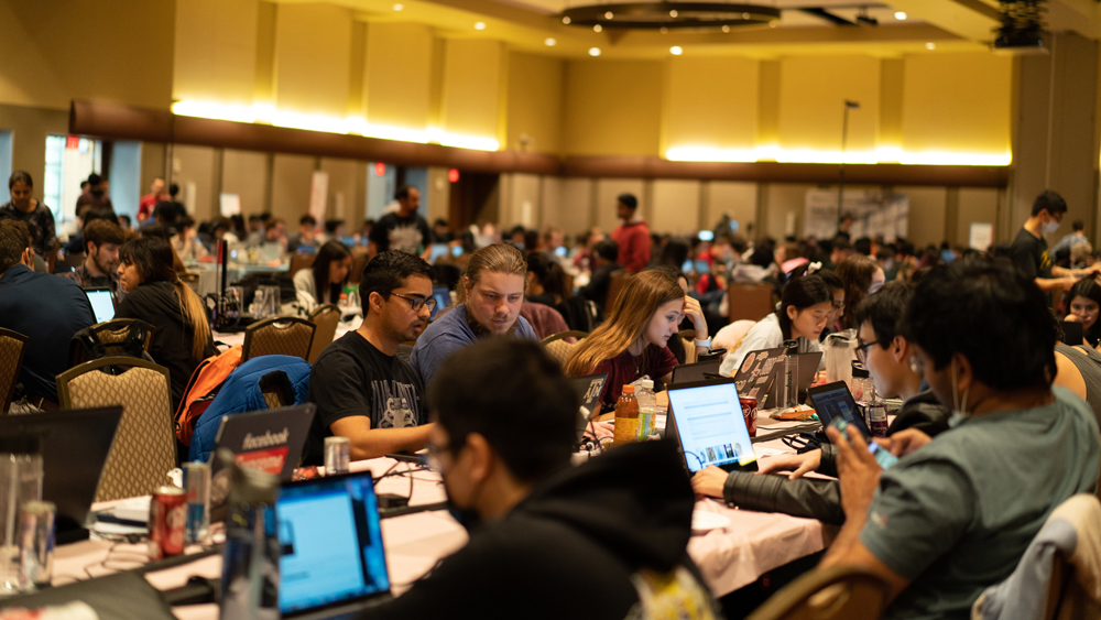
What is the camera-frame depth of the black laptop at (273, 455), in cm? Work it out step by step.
Edge pixels: (225, 415), (225, 518)
Actual size across the view ~ 24.5 cm
Size in pixels = 518 - 415 = 103 px
Focal length ~ 980 px
Distance from the camera = focal length * actual size / size in pixels = 980 * 24.5 / 103 = 233.1 cm
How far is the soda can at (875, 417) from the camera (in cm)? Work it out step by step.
Edge pixels: (874, 402), (877, 436)
Actual size across the view ~ 13.6 cm
Size in pixels = sqrt((877 - 874)**2 + (436 - 402)**2) = 34 px
Distance from the camera = focal length * actual size / size in pixels = 980 * 13.6 / 34 = 392.0 cm
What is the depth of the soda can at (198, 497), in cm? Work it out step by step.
Edge pixels: (197, 462), (197, 542)
Actual size across the view ~ 18.1 cm
Size in pixels = 542 - 462 = 80 px
Distance from the camera = focal length * actual size / size in pixels = 980 * 18.1 / 80 = 221.7 cm
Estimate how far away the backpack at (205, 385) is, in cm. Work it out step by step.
Edge pixels: (239, 344), (179, 440)
Actual size across the view ~ 42.9 cm
Size in pixels = sqrt((239 - 179)**2 + (440 - 344)**2) = 113 px
Distance from the camera = focal length * actual size / size in pixels = 980 * 42.9 / 113 = 372.1 cm
